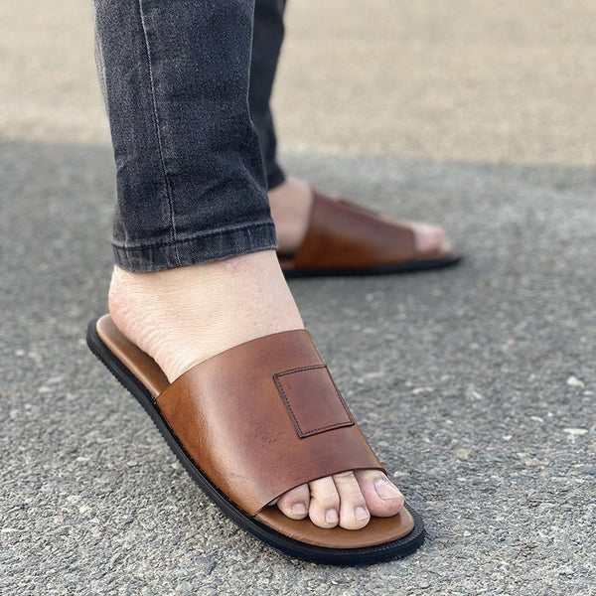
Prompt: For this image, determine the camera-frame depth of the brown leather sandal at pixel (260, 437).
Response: It's about 91.5 centimetres away.

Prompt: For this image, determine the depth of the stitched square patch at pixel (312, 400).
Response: It's about 92.7 centimetres away.

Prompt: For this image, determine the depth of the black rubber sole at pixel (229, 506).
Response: It's about 91.0 centimetres away.

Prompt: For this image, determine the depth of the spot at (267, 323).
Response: It's about 95.8 centimetres away.

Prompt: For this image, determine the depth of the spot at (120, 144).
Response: It's about 96.5 centimetres away.

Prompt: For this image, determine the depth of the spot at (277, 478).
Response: It's about 90.0 centimetres away.

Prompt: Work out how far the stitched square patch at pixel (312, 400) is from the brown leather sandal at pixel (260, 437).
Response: Somewhere around 4.1 centimetres.

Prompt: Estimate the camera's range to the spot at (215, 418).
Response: 93.0 centimetres from the camera.

